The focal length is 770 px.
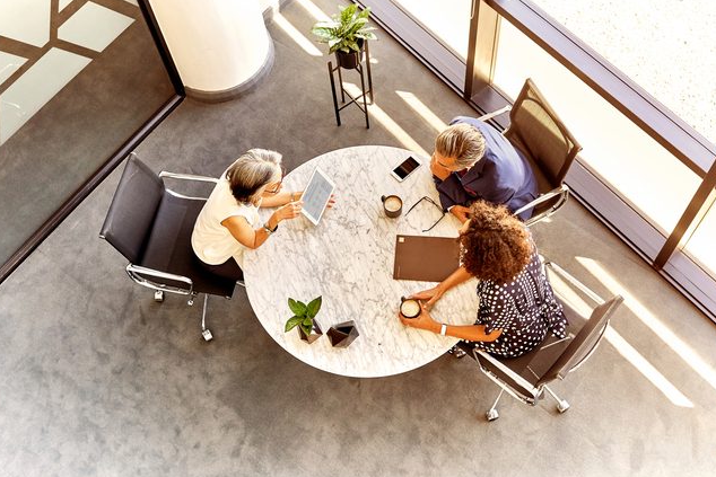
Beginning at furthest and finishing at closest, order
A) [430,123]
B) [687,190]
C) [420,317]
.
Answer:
[430,123], [687,190], [420,317]

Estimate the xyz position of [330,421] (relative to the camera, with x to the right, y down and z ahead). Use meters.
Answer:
(-0.15, 1.01, 4.23)

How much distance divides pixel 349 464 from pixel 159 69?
2.83m

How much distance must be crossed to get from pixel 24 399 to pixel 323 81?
2.78 meters

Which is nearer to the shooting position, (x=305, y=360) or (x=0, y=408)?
(x=305, y=360)

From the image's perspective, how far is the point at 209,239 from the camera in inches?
151

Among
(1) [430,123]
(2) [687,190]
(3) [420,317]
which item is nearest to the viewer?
(3) [420,317]

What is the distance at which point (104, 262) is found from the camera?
15.6 ft

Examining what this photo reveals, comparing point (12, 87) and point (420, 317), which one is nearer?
point (420, 317)

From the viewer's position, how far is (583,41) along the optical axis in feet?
13.5

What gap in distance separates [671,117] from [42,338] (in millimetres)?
3723

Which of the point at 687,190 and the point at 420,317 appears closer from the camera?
the point at 420,317

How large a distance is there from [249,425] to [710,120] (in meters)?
2.87

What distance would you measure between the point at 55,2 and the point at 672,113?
11.1 ft

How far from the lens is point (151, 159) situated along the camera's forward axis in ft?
16.7

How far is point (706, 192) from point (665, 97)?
52 centimetres

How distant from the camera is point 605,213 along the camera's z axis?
4.64 m

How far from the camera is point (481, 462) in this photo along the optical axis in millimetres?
4079

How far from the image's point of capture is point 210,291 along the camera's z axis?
4045mm

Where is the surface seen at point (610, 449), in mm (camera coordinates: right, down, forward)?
(1332, 1114, 4067)

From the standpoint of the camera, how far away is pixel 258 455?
418cm

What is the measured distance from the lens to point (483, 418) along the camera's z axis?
418cm

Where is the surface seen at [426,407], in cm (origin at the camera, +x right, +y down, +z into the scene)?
(38, 93, 423)
